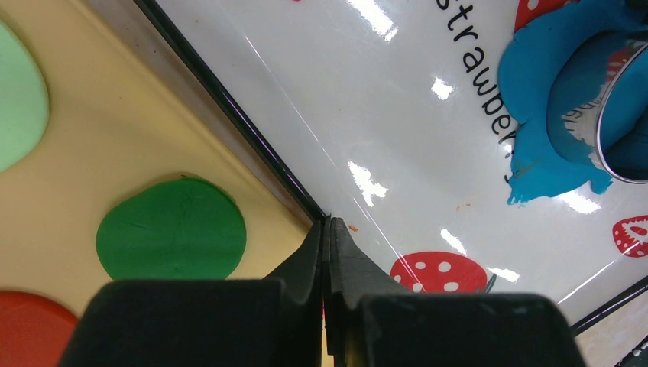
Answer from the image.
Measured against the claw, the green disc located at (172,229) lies left.
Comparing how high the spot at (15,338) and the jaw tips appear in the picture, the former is lower.
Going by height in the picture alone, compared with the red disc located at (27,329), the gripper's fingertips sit higher.
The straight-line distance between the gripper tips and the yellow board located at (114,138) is 9.8 centimetres.
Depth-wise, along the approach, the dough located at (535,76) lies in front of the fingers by 6.5 centimetres.
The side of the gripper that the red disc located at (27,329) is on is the left.
